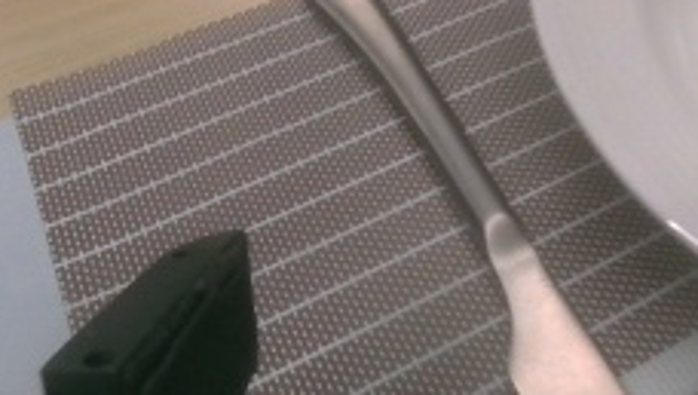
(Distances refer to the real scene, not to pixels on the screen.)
Please give distance of pixel <313, 393> from pixel <10, 10>.

169 mm

depth check: pixel <16, 99> vs pixel <491, 206>, which is farther

pixel <16, 99>

Can the camera see the steel table knife right now?

yes

Find a striped placemat and give the pixel.

<243, 136>

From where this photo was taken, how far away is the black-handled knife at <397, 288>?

I can't tell, because I don't see any black-handled knife.

